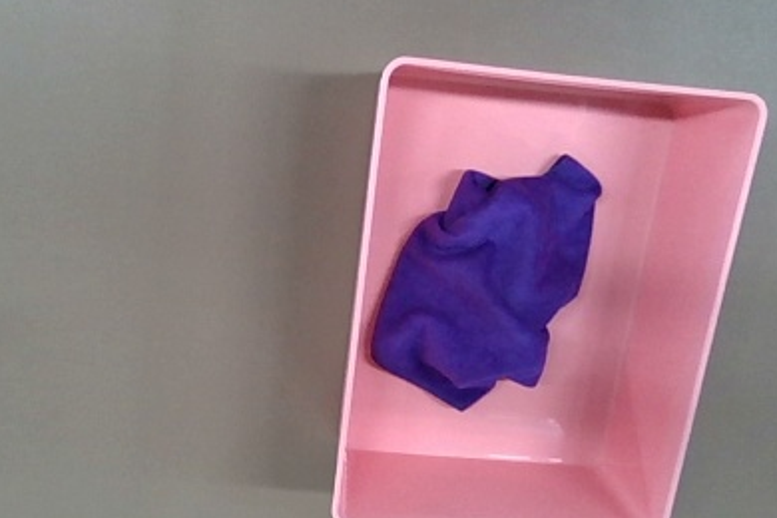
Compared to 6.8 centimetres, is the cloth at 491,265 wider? Yes
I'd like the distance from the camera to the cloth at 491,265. 56 centimetres
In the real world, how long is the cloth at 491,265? 18 centimetres
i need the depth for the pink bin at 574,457 64 centimetres
